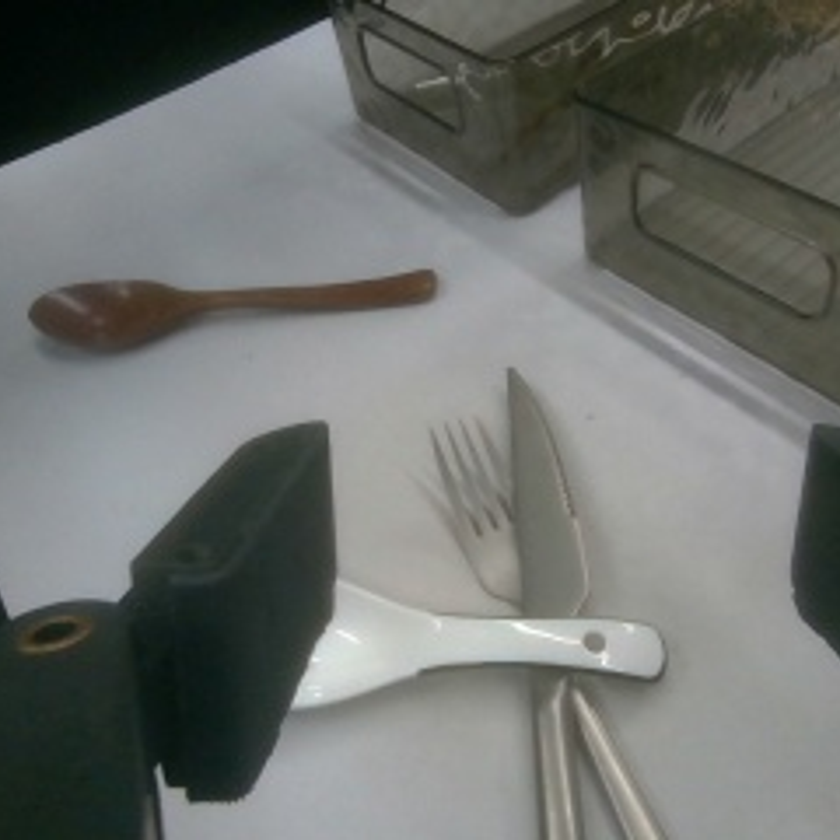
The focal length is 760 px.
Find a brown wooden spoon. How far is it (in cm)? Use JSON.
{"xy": [211, 306], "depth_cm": 34.2}
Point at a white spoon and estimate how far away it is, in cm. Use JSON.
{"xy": [456, 642], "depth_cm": 21.6}
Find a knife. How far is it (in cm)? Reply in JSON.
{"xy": [547, 516], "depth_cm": 24.3}
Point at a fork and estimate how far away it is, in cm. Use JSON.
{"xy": [484, 509], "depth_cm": 26.2}
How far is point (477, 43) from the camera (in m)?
0.47
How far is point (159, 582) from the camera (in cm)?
6.7
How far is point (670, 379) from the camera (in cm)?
28.8
